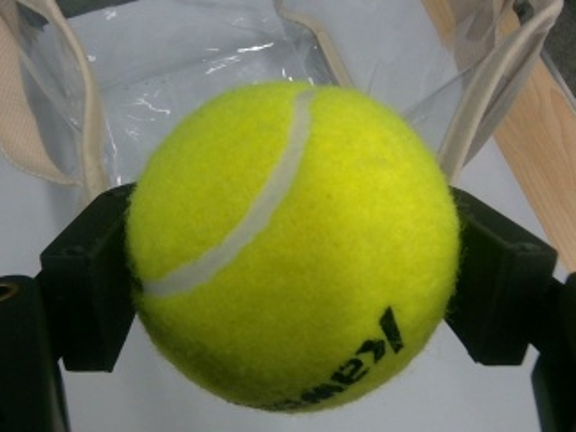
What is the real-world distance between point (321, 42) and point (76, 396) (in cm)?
36.4

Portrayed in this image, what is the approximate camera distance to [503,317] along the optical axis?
0.081 m

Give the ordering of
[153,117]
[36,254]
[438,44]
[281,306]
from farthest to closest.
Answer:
1. [438,44]
2. [153,117]
3. [36,254]
4. [281,306]

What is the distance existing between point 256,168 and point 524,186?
0.360 metres

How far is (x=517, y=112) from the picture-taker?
0.377 metres

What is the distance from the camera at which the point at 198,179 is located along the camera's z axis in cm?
6.9

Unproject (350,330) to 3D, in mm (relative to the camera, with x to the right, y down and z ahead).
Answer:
(10, 19, 65)

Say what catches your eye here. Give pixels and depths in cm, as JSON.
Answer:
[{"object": "tennis ball", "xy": [294, 243], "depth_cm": 6.3}, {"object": "bag", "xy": [168, 62], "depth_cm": 35.3}]

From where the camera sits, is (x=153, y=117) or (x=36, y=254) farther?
(x=153, y=117)

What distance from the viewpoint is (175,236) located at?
2.71 inches

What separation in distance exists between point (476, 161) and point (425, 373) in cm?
18.1

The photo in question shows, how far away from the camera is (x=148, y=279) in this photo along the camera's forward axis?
7.3cm

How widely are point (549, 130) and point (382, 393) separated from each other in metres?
0.281

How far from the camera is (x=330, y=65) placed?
0.359 m

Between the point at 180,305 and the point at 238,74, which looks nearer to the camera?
the point at 180,305

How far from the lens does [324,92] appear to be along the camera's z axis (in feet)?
0.256

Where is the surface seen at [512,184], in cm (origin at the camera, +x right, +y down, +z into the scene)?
(18.6, -2.6, 34.5)

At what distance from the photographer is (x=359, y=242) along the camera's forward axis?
0.065m
